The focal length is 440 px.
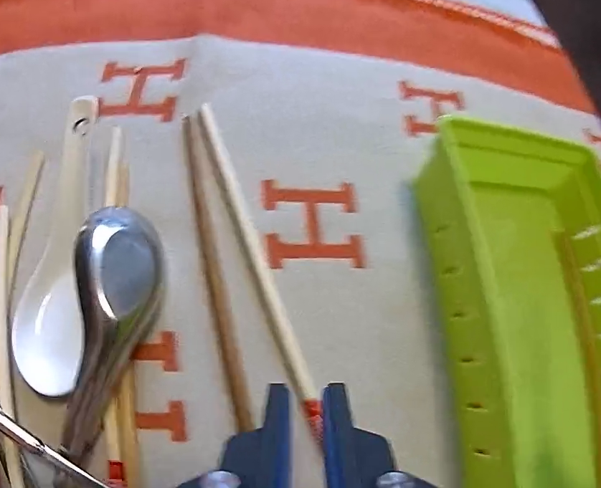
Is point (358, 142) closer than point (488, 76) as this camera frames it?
Yes

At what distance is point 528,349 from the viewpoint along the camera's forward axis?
213 mm

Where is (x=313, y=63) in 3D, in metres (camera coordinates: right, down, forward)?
(0.008, -0.112, 0.257)

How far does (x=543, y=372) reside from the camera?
21.0 centimetres

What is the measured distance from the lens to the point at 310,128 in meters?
0.237

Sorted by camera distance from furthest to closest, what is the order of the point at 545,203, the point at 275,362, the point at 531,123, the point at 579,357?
1. the point at 531,123
2. the point at 545,203
3. the point at 579,357
4. the point at 275,362

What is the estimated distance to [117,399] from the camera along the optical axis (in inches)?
6.39

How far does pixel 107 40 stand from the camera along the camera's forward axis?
234 millimetres

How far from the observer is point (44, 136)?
202 millimetres

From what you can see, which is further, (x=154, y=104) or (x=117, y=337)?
(x=154, y=104)

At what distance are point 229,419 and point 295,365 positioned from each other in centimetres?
3.7

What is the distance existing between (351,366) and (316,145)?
0.116 meters

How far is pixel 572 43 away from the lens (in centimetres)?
61.2

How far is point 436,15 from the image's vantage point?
314 mm

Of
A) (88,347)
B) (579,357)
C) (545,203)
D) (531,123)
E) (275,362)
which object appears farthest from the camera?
(531,123)

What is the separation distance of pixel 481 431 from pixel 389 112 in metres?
0.184

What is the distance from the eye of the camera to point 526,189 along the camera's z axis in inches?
9.86

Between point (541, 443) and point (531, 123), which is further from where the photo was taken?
point (531, 123)

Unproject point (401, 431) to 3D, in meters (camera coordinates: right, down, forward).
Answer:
(0.047, 0.085, 0.184)

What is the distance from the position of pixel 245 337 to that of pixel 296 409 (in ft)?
0.125

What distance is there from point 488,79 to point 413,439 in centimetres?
25.7

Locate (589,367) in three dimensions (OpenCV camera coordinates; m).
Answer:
(0.174, 0.069, 0.216)

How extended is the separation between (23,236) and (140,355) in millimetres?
83
